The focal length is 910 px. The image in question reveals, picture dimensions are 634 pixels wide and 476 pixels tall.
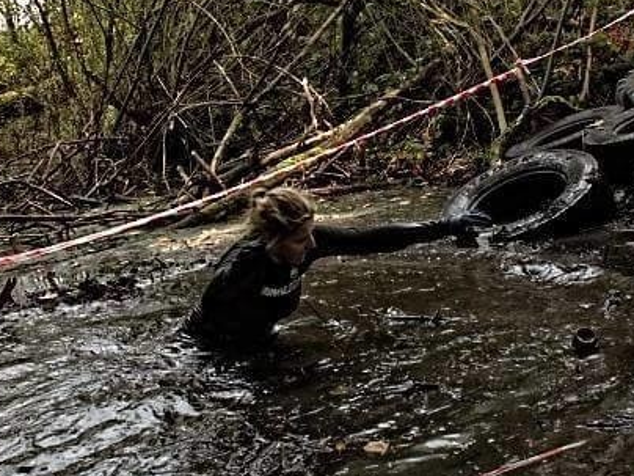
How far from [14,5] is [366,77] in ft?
16.1

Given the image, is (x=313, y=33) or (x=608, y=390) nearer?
(x=608, y=390)

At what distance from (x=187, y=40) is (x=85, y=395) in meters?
7.59

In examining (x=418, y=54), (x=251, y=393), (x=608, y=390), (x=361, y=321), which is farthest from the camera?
(x=418, y=54)

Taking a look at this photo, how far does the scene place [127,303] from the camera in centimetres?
642

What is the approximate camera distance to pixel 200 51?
11.8 meters

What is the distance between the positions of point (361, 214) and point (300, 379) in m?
4.26

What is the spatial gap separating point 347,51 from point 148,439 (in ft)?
31.6

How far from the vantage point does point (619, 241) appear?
6289mm

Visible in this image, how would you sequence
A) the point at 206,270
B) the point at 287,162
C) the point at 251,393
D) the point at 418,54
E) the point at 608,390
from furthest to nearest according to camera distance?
the point at 418,54 > the point at 287,162 > the point at 206,270 > the point at 251,393 > the point at 608,390

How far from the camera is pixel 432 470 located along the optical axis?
3.25 metres

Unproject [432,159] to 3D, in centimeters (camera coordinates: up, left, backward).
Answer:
(95, -139, -1085)

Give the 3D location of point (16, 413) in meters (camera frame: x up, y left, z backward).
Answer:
(-0.84, 1.44, -4.47)

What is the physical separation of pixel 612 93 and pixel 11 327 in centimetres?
719

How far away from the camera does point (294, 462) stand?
3.54 m

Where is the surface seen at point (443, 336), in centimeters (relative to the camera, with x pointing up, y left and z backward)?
(-52, -67, -477)

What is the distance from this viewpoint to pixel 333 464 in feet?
11.4

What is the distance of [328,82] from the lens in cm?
1321

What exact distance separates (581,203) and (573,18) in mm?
4413

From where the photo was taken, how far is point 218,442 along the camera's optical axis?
3.85 metres

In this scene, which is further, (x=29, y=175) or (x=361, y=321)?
(x=29, y=175)

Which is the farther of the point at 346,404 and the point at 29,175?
the point at 29,175

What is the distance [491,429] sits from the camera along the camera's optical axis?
3.52 meters
